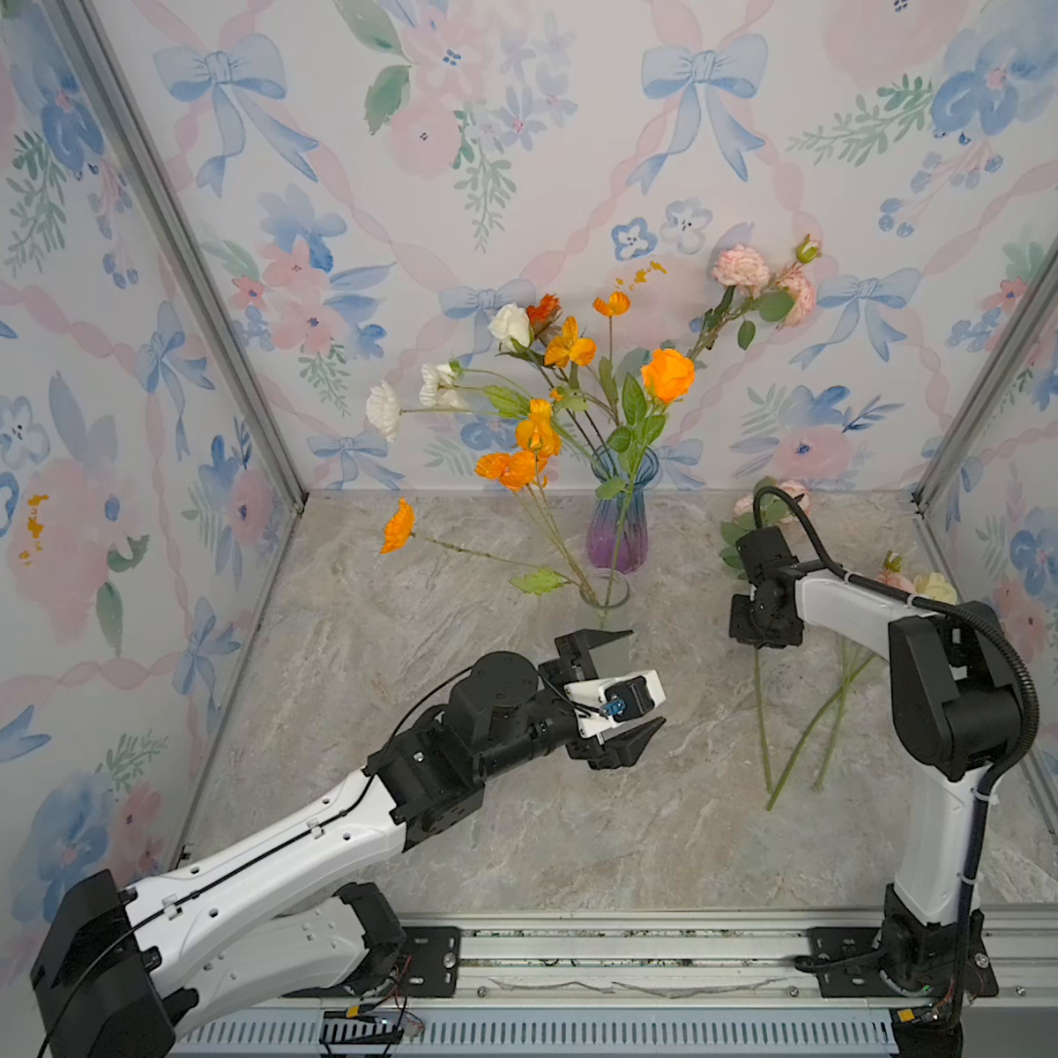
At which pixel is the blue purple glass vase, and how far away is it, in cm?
(618, 532), 106.6 cm
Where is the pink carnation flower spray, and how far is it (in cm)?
(783, 294), 93.1 cm
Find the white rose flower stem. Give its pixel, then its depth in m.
(509, 324), 0.838 m
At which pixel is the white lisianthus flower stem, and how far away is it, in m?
(444, 385), 0.814 m
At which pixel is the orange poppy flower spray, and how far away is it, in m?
(566, 350), 0.875 m
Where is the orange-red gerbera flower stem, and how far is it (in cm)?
(540, 316), 87.7 cm
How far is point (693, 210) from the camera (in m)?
0.887
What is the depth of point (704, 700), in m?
0.977
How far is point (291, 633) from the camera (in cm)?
104.5
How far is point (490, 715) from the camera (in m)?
0.515
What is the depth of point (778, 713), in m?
0.965
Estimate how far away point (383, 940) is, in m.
0.650
